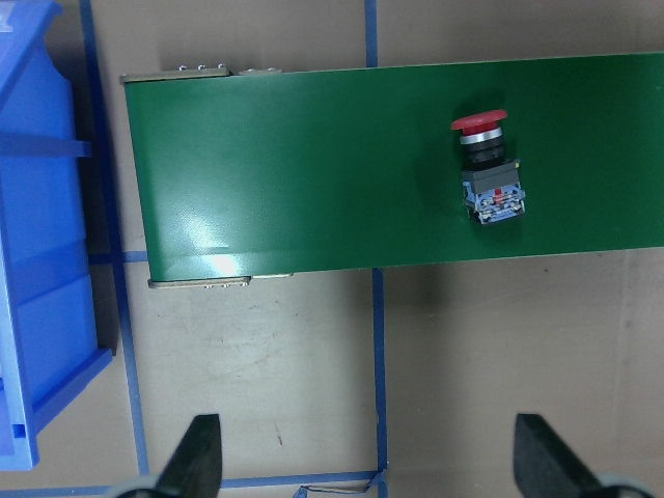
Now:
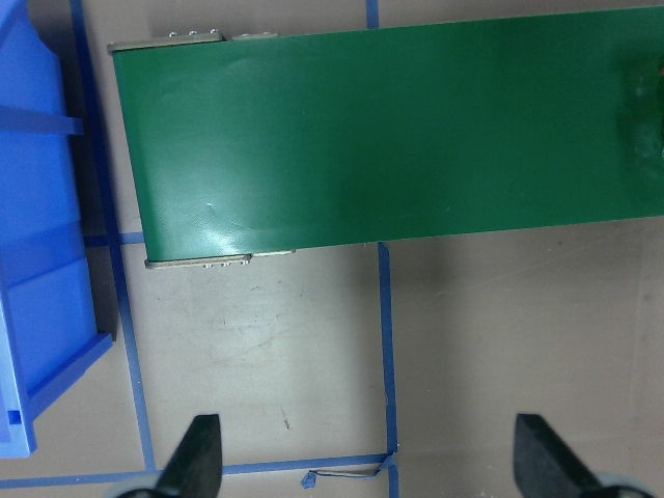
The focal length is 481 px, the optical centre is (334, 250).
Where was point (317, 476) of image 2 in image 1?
[309, 492]
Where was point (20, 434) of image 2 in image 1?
[23, 447]
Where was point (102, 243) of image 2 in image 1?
[105, 260]
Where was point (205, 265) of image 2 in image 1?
[206, 285]
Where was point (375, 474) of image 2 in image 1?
[364, 491]
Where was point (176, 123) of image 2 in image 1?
[183, 151]
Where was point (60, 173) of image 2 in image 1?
[69, 194]
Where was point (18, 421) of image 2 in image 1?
[22, 435]
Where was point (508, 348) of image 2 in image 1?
[496, 370]
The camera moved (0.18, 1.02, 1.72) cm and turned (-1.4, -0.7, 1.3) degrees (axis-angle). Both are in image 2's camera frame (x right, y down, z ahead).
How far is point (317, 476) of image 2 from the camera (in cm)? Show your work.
Same point in image 1: (309, 492)
Lens distortion: small
With the camera's turn undone = (309, 492) rotated by (1.4, 0.7, -1.3) degrees = (320, 478)
Shift in x = 320 - 317 = 3 px, too small to triangulate
Depth by eye ≈ 48.1 cm
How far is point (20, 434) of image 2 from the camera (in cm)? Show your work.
Same point in image 1: (23, 447)
Lens distortion: small
With the camera's turn undone = (23, 447) rotated by (1.4, 0.7, -1.3) degrees = (39, 439)
Shift in x = 39 - 20 = 19 px
Pixels from centre = 39 - 334 = -295 px
Depth = (focal length * move right - pixels from centre * move ahead) / shift = (481 * 0.18 - (-295) * 1.72) / 19 = (86.58 - (-507.4)) / 19 = 593.98 / 19 = 31.3 cm
